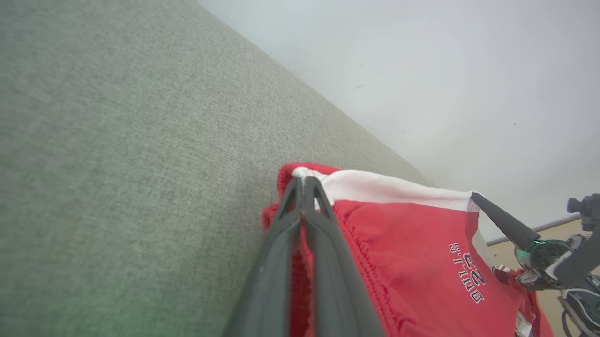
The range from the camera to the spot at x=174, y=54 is 15 cm.
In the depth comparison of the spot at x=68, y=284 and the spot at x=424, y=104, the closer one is the spot at x=68, y=284.
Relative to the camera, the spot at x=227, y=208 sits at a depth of 12 cm.
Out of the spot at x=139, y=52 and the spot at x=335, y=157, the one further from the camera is the spot at x=335, y=157.
